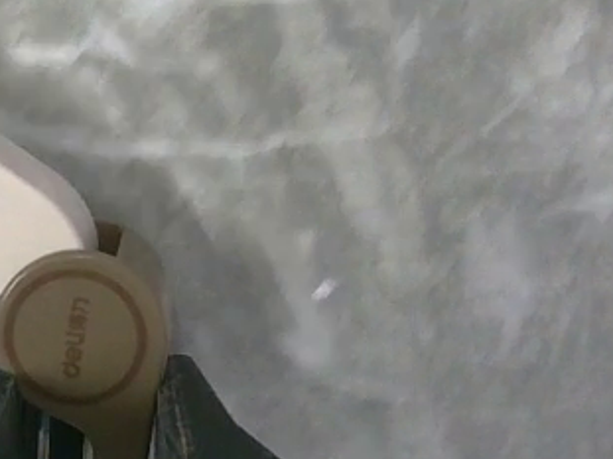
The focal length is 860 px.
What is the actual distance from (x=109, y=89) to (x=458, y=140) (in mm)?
58

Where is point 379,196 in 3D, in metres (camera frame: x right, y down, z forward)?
(0.011, -0.005, 0.149)

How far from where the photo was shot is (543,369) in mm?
157

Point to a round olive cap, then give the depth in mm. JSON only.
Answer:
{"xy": [75, 324], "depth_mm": 120}

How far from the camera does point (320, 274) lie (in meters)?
0.152

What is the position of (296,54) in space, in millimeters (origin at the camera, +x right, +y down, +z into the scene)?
(-2, -29, 143)

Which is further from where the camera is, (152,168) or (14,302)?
(152,168)

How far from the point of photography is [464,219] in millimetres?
151

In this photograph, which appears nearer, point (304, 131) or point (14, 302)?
point (14, 302)

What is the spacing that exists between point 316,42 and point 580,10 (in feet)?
0.132

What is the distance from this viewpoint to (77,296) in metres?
0.119

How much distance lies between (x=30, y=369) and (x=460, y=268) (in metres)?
0.074

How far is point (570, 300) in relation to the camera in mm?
155

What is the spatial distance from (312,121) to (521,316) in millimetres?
49

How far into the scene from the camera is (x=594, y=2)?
144 mm

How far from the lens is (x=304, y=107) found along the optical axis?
145 millimetres

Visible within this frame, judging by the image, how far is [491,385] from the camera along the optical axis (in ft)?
0.517
